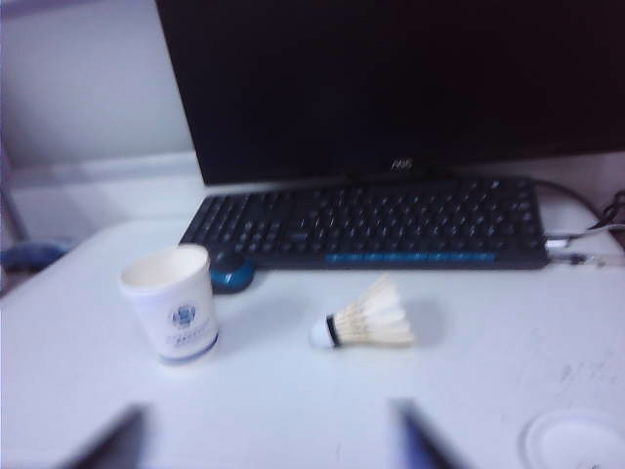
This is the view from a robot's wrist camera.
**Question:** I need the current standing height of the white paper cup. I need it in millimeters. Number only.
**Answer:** 97

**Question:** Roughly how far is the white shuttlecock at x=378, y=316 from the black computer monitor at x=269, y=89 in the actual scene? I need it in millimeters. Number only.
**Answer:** 317

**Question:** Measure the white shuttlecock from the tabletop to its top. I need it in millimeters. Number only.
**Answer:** 51

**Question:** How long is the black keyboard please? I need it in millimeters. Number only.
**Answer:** 437

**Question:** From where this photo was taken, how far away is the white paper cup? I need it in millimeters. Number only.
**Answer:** 350

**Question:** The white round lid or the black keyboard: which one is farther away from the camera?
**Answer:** black keyboard

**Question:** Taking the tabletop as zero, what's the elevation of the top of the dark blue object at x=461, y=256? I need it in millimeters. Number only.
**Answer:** 21

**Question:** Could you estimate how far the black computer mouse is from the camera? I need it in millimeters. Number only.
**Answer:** 494

